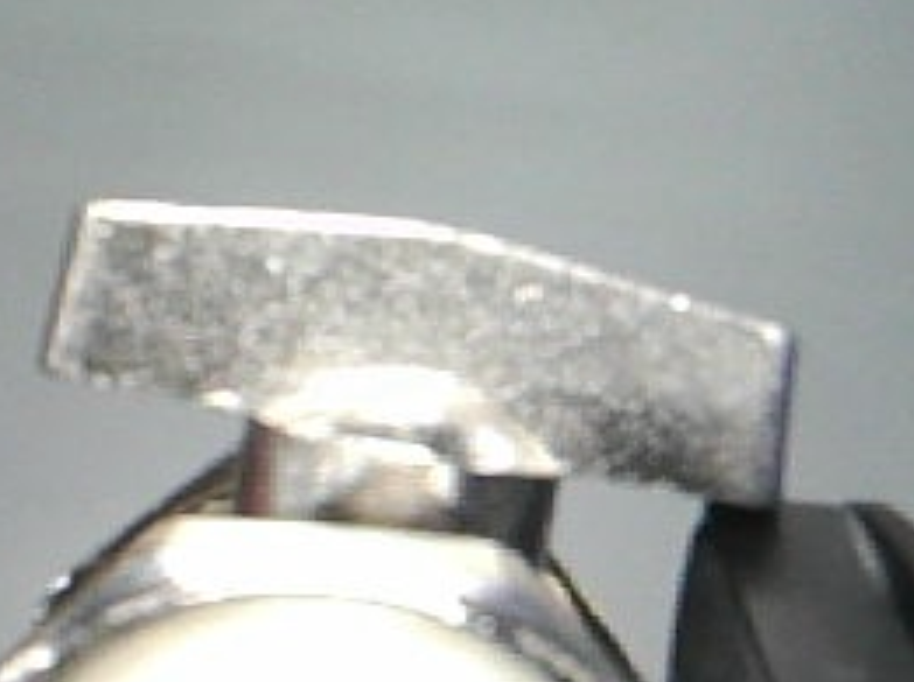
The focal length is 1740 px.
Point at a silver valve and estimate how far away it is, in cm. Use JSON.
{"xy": [425, 372], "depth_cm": 11.5}
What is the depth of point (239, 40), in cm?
211.4
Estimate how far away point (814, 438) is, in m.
1.634
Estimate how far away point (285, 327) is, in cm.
11.7
